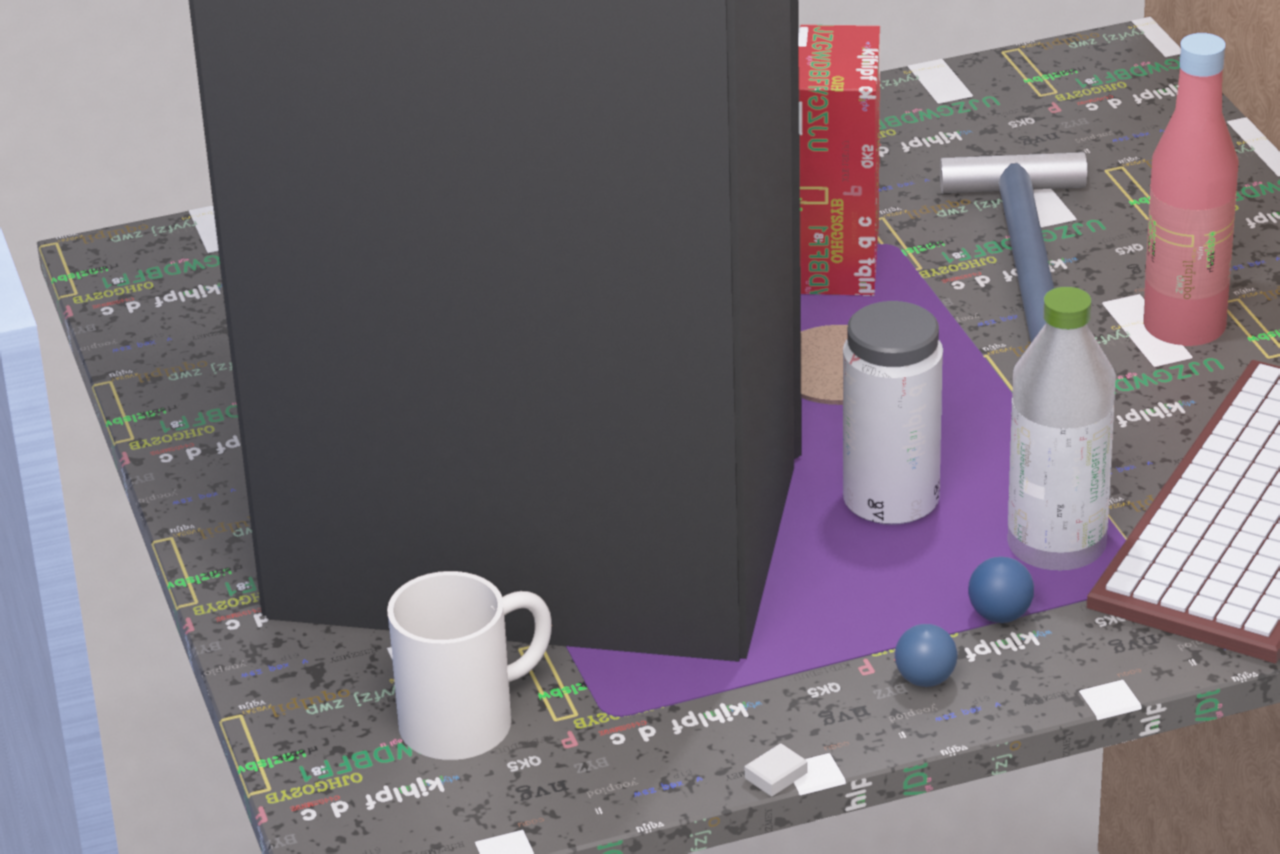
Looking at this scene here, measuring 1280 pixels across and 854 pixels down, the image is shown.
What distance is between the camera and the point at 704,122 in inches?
81.77

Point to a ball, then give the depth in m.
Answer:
(1001, 589), 2.303 m

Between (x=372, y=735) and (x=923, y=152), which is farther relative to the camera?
(x=923, y=152)

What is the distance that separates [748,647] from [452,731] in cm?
21.0

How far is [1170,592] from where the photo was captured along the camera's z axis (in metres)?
2.326

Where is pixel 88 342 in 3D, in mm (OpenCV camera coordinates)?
(-404, -62, 2634)

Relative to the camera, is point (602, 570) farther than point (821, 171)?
No

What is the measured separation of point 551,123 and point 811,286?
0.584 meters

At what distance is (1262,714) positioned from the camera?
10.060ft

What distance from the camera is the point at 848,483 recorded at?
241.6cm

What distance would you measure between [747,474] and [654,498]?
0.197 feet

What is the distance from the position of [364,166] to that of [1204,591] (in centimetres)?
62.0

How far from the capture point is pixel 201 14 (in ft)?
6.878

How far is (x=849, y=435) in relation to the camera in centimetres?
239.2

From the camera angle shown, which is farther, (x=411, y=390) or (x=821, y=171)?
(x=821, y=171)

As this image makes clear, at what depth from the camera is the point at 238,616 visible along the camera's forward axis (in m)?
2.364

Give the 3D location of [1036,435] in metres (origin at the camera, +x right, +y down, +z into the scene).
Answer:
(0.256, 0.005, 2.318)

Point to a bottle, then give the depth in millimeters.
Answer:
(1192, 206), 2517 millimeters

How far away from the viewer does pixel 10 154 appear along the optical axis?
4.685 m
